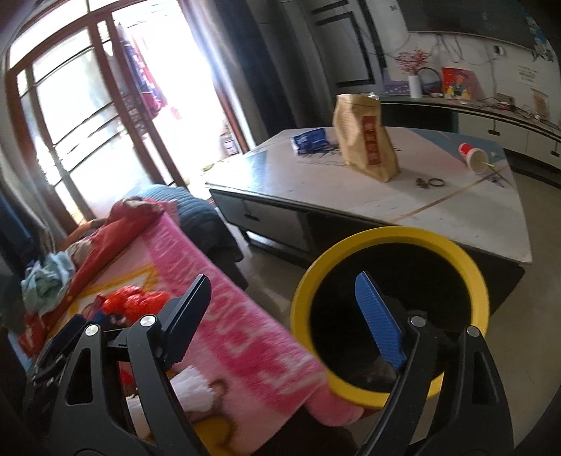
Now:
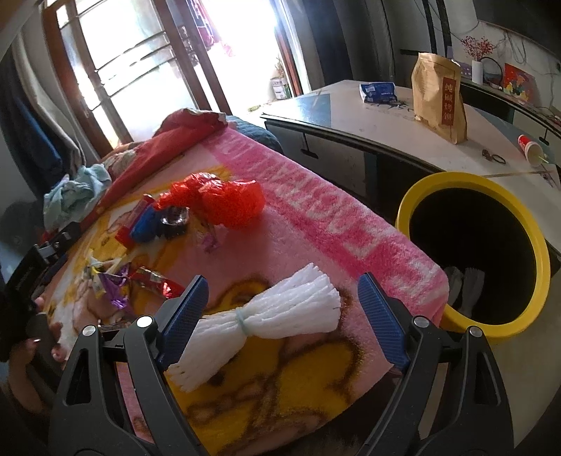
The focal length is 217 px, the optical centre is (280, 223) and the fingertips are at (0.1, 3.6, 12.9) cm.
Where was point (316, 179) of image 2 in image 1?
[215, 279]
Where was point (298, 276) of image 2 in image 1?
[180, 375]
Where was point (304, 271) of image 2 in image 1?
[183, 372]
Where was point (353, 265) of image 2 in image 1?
[230, 362]
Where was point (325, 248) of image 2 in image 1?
[212, 347]
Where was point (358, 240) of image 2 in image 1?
[237, 339]
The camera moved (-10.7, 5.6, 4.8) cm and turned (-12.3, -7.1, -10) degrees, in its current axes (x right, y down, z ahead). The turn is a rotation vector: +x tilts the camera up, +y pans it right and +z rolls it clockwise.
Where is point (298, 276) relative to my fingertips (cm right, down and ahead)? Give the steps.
Match in image 1: (180, 375)
Lens distortion: too large to triangulate
Depth by eye: about 14.3 cm
Right of the camera = (x - centre x) * depth / focal length = (298 - 280) * 14.3 / 217 = 1.2 cm
Down from the camera = (y - centre y) * depth / focal length = (276 - 223) * 14.3 / 217 = 3.5 cm
Offset = (right, down, depth) - fingertips = (1.2, 3.5, 14.3) - (0.1, 3.6, 12.9) = (1.1, -0.1, 1.4) cm
Would the fingertips close on that exact spot? maybe
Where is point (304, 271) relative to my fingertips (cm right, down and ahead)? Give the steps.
Match in image 1: (183, 372)
Lens distortion: too large to triangulate
Depth by eye: about 14.4 cm
Right of the camera = (x - centre x) * depth / focal length = (304 - 280) * 14.4 / 217 = 1.6 cm
Down from the camera = (y - centre y) * depth / focal length = (271 - 223) * 14.4 / 217 = 3.2 cm
Offset = (right, down, depth) - fingertips = (1.6, 3.2, 14.4) - (0.1, 3.6, 12.9) = (1.5, -0.4, 1.5) cm
Would the fingertips close on that exact spot? no
